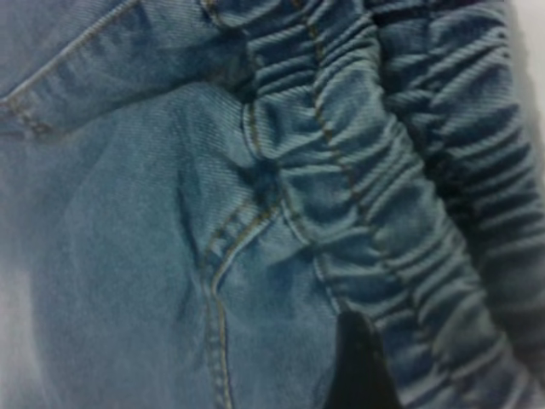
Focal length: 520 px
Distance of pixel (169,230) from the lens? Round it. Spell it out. twenty-two centimetres
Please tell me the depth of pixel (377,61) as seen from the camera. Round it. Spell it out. sixteen centimetres
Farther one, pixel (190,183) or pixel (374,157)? pixel (190,183)
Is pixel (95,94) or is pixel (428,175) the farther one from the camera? pixel (95,94)
